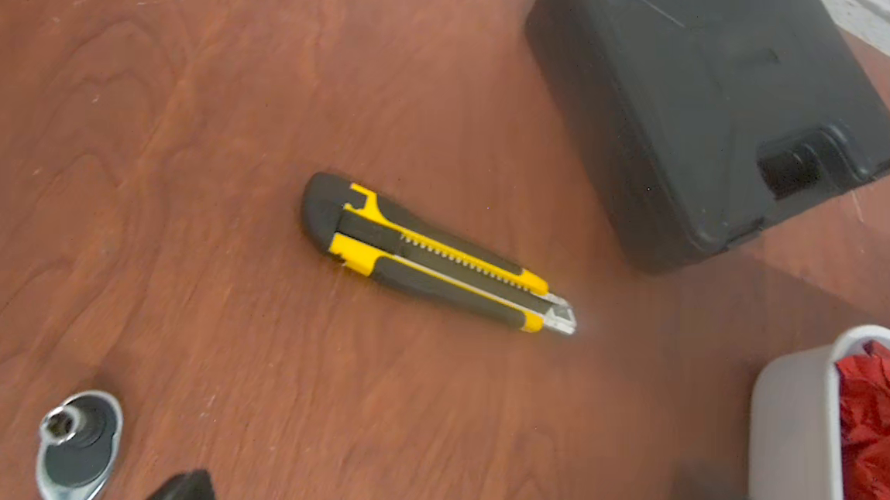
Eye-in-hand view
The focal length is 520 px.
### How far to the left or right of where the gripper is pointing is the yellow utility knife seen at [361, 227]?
0.044 meters left

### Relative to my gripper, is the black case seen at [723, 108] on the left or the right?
Right

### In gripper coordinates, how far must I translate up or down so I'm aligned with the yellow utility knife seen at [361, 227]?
0.050 meters down

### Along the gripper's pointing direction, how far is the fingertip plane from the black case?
~0.244 meters

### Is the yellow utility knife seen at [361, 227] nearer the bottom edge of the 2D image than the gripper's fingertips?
No

